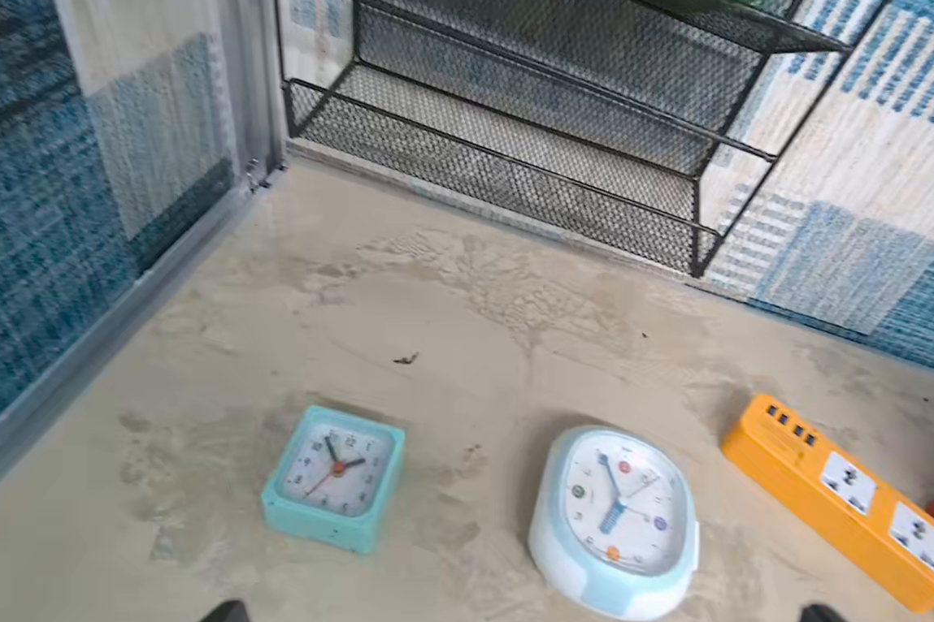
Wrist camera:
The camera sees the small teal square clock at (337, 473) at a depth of 11.4 in.
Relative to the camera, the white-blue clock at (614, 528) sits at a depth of 12.0 in.
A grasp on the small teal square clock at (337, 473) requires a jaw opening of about 2.4 in.
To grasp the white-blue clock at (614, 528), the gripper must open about 3.7 in.
